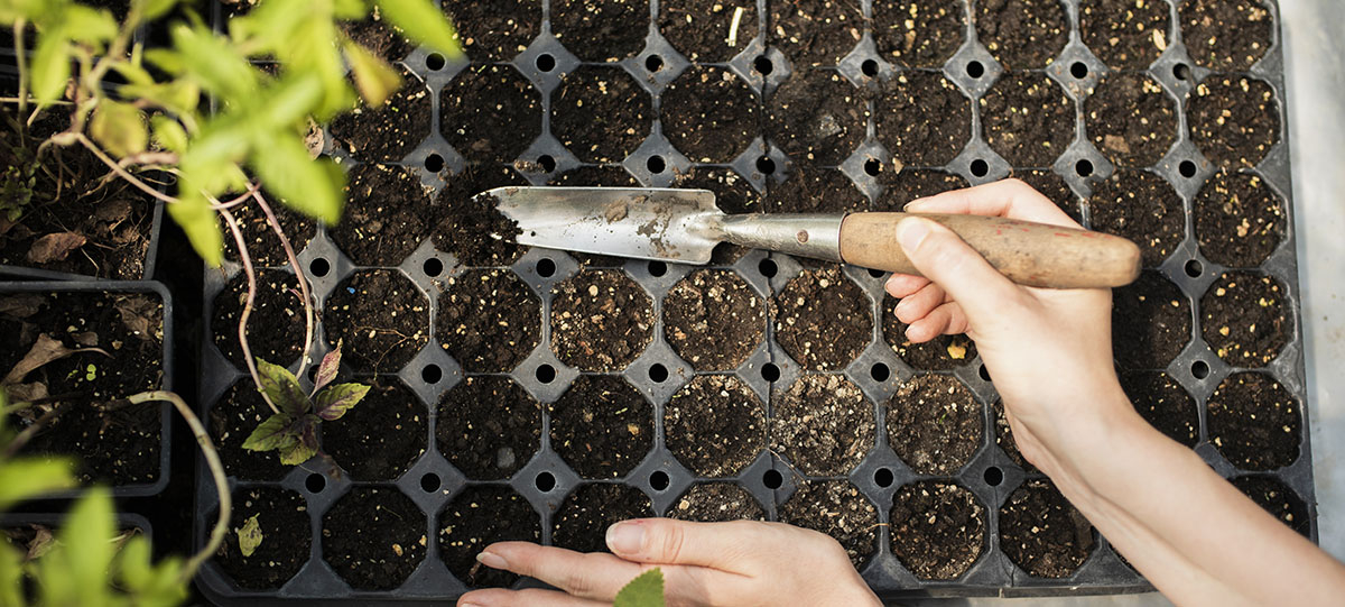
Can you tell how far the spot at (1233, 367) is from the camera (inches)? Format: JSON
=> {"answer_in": 20.8}
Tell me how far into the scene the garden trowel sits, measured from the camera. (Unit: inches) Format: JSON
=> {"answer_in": 18.2}
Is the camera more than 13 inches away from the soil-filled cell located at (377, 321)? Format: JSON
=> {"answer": true}
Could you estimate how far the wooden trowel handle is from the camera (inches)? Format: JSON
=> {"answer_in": 16.5}
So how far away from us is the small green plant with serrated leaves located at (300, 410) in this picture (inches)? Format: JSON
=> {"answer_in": 18.7}
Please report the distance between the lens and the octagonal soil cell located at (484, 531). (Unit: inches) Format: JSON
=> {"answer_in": 19.6}
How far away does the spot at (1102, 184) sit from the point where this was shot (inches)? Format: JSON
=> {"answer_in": 20.9}
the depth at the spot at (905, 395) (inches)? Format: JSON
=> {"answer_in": 20.3}
